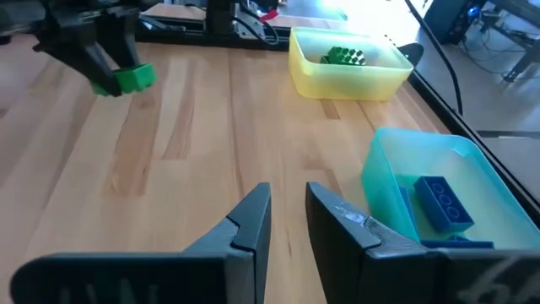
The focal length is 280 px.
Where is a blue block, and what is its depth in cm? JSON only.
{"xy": [447, 214], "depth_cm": 29.5}
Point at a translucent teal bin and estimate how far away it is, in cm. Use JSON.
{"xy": [411, 154], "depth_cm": 33.5}
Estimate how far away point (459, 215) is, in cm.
30.0
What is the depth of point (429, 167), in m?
0.35
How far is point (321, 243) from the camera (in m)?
0.09
